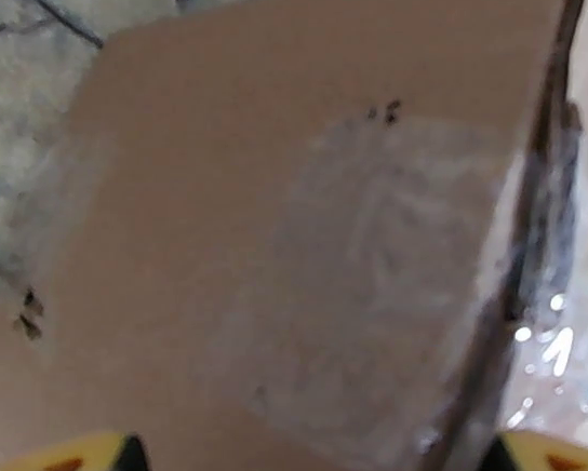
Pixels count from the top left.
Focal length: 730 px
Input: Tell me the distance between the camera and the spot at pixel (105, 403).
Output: I'd estimate 5.3 inches.
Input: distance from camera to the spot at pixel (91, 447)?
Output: Depth: 3.5 inches.
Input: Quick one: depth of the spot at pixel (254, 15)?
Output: Close to 6.2 inches.
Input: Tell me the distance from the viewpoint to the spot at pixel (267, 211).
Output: Somewhere near 4.9 inches.
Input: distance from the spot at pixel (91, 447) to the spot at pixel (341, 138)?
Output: roughly 2.5 inches
